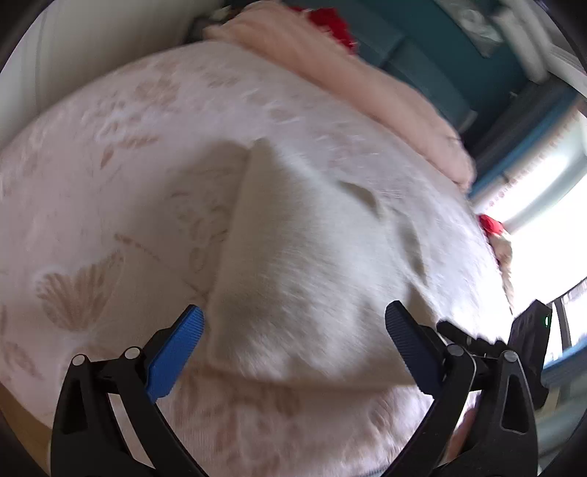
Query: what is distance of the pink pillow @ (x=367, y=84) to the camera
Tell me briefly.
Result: Close to 74.8cm.
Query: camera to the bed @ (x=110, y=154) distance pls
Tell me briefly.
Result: Roughly 17.8cm from the viewpoint.
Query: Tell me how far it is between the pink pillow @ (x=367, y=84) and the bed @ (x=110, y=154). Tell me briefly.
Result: About 95.1cm, straight-line.
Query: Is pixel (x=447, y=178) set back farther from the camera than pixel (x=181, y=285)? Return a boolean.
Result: True
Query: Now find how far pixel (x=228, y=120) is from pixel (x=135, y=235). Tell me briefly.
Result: About 24.5cm apart.
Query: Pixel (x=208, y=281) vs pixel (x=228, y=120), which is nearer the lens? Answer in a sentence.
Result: Pixel (x=208, y=281) is closest.
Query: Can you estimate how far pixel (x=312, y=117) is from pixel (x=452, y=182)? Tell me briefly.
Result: Approximately 128.4cm.
